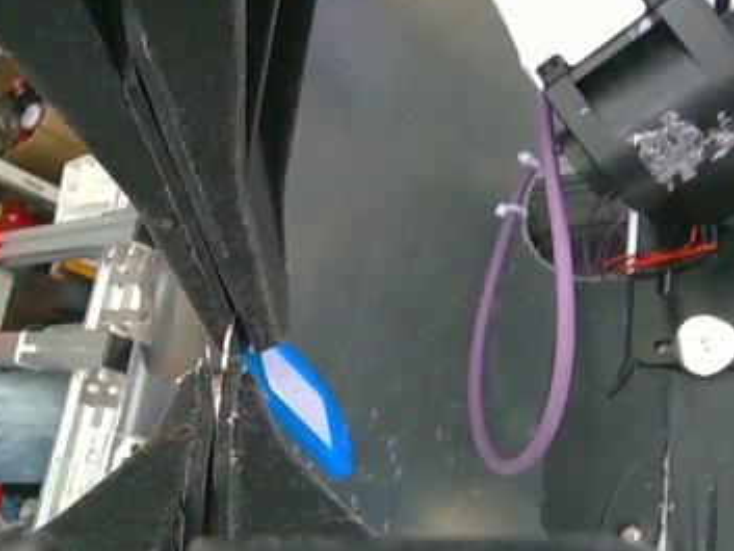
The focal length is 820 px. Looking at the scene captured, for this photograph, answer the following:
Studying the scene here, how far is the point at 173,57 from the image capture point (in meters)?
0.107

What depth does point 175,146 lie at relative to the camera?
118 millimetres

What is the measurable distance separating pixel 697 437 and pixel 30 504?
1.857m

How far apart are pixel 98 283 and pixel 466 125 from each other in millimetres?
394

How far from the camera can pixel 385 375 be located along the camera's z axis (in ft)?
1.761

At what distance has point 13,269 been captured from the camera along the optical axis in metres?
0.868

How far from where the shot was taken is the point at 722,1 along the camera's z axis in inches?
17.43

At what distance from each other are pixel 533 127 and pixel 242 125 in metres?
0.441

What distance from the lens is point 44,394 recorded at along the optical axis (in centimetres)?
81.5

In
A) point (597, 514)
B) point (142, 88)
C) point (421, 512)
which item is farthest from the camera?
point (421, 512)

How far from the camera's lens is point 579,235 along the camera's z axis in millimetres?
489

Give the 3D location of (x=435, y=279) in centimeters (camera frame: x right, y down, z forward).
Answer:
(4.3, 0.3, 53.9)

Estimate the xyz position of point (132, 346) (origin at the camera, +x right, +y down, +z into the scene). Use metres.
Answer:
(-0.206, 0.062, 0.697)

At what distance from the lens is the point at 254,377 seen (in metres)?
0.142

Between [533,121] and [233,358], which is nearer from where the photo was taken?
[233,358]

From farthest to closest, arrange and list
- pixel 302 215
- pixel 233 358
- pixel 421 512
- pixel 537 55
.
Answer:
1. pixel 302 215
2. pixel 421 512
3. pixel 537 55
4. pixel 233 358

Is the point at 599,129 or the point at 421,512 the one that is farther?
the point at 421,512

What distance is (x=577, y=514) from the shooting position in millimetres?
436

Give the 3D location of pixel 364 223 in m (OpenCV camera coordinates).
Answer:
(-0.003, -0.037, 0.592)

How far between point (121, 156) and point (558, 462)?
1.244 feet

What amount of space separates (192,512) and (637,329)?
0.397m

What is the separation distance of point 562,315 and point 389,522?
0.648 feet

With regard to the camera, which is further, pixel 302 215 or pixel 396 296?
pixel 302 215
